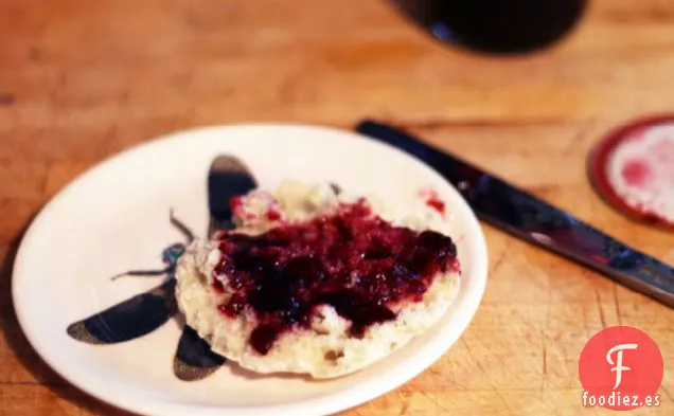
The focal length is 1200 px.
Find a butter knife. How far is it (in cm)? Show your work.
Position in the image: (534, 218)
Opposite edges: (359, 123), (671, 291)
Size in the image = √((671 - 359)² + (291 - 123)²) = 354 px
Actual size ≈ 12.6 cm
Depth = focal length × actual size / size in the image = 1200 × 12.6 / 354 = 42.7 cm
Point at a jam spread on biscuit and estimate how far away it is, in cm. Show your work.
Position in the image: (327, 271)
Opposite edges: (215, 286), (455, 252)
Size in the image = √((455 - 215)² + (286 - 252)²) = 242 px
Actual size ≈ 7.8 cm
Depth = focal length × actual size / size in the image = 1200 × 7.8 / 242 = 38.7 cm
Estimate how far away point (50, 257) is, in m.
0.406
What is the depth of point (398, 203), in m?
0.430
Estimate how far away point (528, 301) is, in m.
0.410
